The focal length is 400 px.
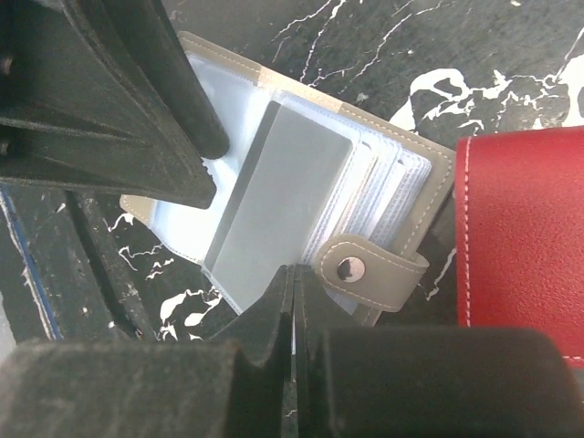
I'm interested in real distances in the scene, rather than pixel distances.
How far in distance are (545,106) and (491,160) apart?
4.0cm

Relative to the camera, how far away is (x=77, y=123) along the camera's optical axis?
0.13m

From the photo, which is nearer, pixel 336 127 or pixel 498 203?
pixel 498 203

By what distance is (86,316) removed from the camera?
0.28 m

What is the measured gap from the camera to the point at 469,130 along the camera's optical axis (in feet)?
0.49

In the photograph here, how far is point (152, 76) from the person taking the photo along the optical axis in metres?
0.16

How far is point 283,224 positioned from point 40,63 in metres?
0.10

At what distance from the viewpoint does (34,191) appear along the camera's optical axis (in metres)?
0.31

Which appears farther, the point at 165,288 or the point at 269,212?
the point at 165,288

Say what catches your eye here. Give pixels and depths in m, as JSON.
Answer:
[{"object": "silvery-grey card", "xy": [277, 210], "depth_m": 0.162}, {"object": "red wallet", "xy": [551, 237], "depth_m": 0.108}]

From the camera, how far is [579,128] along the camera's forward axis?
0.373 ft

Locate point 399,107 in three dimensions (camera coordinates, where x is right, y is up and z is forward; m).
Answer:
(0.044, 0.046, 0.162)

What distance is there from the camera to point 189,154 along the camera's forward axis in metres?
0.15

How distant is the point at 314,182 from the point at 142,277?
0.15m

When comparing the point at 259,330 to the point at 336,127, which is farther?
the point at 336,127

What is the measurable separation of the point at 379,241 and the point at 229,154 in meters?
0.08

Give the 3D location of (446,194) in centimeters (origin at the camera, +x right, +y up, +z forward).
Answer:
(5.8, 0.9, 14.7)

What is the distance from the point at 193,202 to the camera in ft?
0.53
